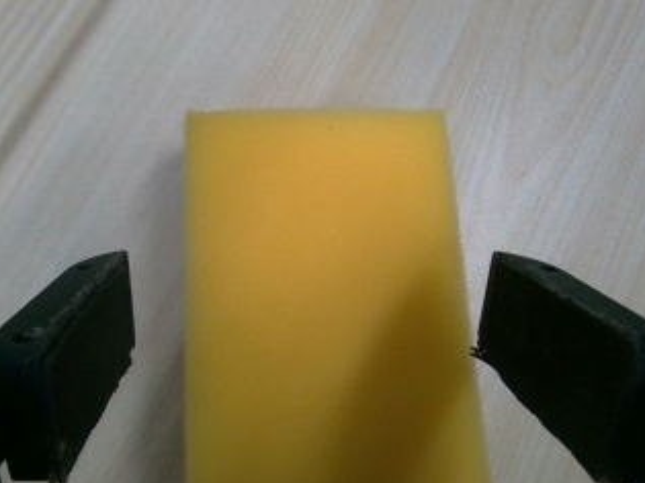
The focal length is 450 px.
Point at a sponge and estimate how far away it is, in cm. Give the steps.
Location: (326, 224)
Opposite edges: (187, 300), (463, 300)
Size in the image = 463 − 187 = 276 px
Actual size ≈ 6.6 cm
Depth = focal length × actual size ÷ size in the image = 450 × 6.6 ÷ 276 = 10.8 cm
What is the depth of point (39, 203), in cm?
13.6
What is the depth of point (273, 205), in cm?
11.1
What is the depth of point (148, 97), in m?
0.145
